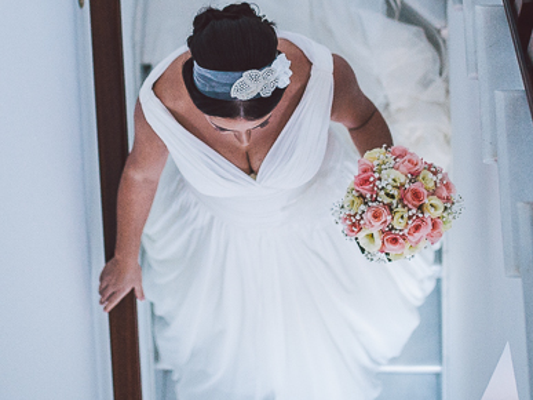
The depth of the wooden handrail located at x=113, y=138 is 6 feet.
The distance between the lens and the spot at pixel x=299, y=279 is 8 feet.
From where the picture was taken, the bridal bouquet is about 6 feet away.
Relative to the camera, the spot at pixel x=234, y=316 is deeper than the spot at pixel x=417, y=200 by 2 feet.
By my estimate, the spot at pixel x=346, y=323 is 8 feet from the camera.
Taking depth into account, the spot at pixel x=234, y=316 and the bridal bouquet located at x=397, y=204 are 3 feet apart.
